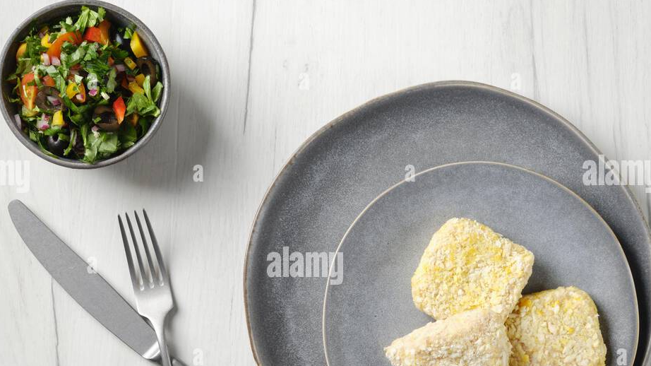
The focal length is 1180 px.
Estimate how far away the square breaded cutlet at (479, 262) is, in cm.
73.0
